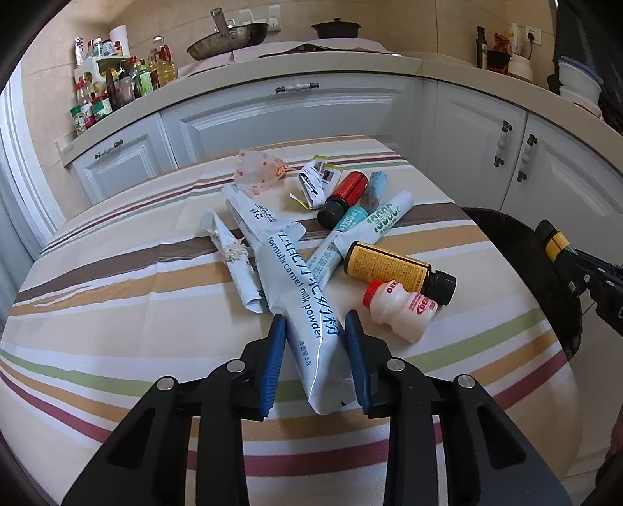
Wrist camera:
**Which is the far one, the red bottle near (345, 194) or the crumpled wrapper near (233, 256)? Answer in a sentence.**
Of the red bottle near (345, 194) and the crumpled wrapper near (233, 256), the one sitting further away is the red bottle.

**i need the depth for the small white yogurt bottle near (396, 307)
Answer in a sentence.**
The distance from the camera to the small white yogurt bottle near (396, 307) comes out to 4.7 in.

**what's the real distance the yellow label near (393, 268) to the long white milk powder sachet near (300, 280)
Answer in a sentence.**
distance from the yellow label near (393, 268) to the long white milk powder sachet near (300, 280) is roughly 2.2 in

**How much distance separates the camera from the striped tablecloth near (116, 280)? Answer in a sentence.**
In camera coordinates, the striped tablecloth near (116, 280) has a depth of 6.8 in.

